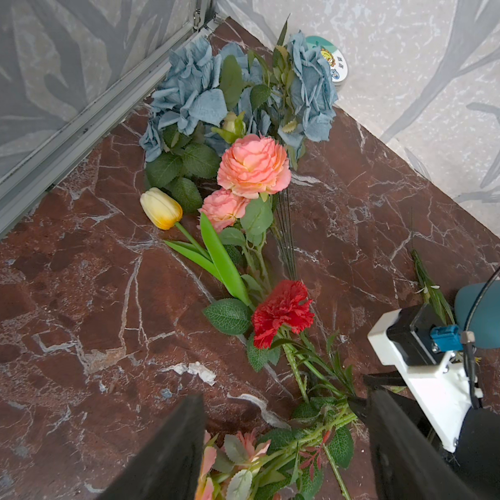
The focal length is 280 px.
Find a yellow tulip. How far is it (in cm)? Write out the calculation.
Location: (162, 207)
Edges: (149, 218), (170, 197)
Size in the image = sqrt((170 - 149)^2 + (218 - 197)^2) = 30 px
Actual size ≈ 3.1 cm
Distance = focal length * actual size / size in the image = 280 * 3.1 / 30 = 28.9 cm
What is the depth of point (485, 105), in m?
0.45
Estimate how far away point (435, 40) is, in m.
0.41
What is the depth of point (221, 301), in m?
0.31
